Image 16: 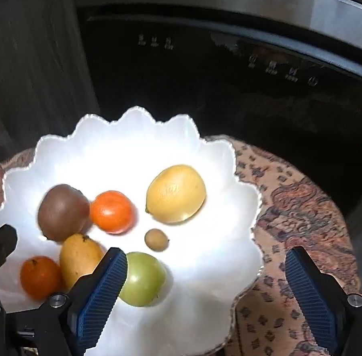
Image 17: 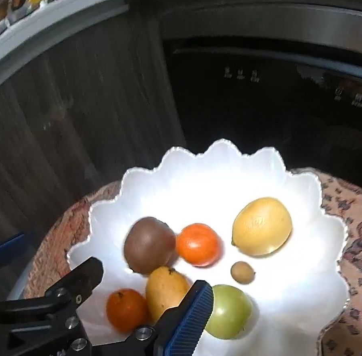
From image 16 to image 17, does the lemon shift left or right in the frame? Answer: right
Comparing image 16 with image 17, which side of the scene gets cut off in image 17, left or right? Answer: right
